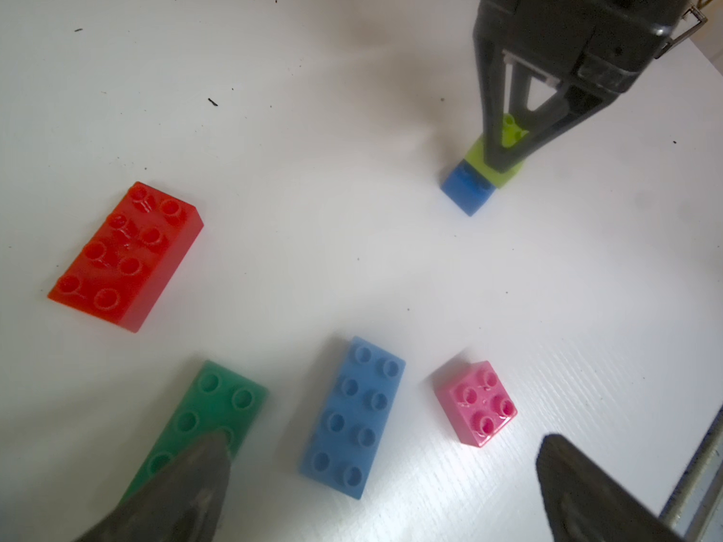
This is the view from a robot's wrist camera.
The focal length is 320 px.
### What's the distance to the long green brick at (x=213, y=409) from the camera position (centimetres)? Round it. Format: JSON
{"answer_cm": 14}

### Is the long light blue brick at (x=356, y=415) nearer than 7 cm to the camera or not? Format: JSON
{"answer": false}

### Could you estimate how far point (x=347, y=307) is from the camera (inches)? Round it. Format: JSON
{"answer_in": 8}

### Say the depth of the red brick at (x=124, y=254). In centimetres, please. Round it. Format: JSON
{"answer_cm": 16}

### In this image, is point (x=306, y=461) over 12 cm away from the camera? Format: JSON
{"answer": true}

